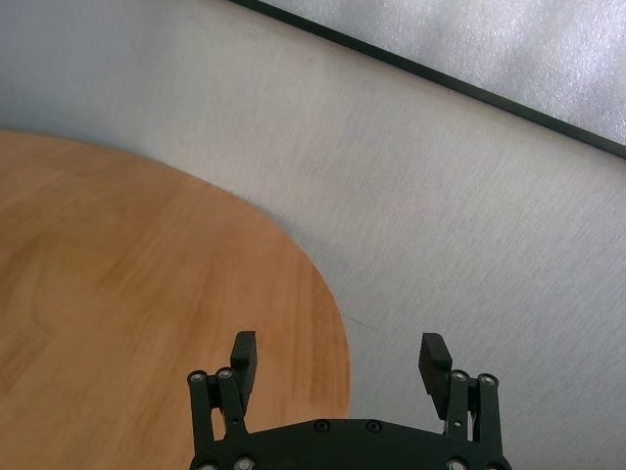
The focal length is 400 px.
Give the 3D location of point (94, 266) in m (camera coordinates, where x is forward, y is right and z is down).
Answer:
(0.365, -0.199, 0.028)

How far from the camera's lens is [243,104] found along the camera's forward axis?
0.54m

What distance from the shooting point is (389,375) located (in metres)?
0.64

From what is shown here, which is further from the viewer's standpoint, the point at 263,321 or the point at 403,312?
the point at 403,312

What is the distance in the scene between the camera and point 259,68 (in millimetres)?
513

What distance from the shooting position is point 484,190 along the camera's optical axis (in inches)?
19.63

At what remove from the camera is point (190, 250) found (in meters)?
0.43

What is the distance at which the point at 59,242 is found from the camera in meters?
0.38

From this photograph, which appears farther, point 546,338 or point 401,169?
point 546,338

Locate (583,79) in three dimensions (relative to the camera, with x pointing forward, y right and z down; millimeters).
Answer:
(410, 278, -160)

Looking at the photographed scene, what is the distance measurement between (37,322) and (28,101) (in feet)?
1.60

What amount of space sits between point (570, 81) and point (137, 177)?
522 millimetres

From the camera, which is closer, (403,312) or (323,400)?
(323,400)

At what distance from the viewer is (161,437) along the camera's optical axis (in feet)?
0.83

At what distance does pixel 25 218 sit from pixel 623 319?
70.4 centimetres

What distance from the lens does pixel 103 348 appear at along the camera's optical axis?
0.29 meters

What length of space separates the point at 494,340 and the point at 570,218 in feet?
0.66

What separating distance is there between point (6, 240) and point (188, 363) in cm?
20.6

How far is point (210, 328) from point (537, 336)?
1.488ft

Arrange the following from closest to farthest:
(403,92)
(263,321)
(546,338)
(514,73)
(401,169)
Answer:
(263,321) < (514,73) < (403,92) < (401,169) < (546,338)

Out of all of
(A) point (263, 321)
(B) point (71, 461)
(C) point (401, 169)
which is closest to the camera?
(B) point (71, 461)

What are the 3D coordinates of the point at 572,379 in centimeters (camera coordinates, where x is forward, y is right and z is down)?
(56.4, 36.7, 20.5)

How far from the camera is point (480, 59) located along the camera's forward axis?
1.403 feet
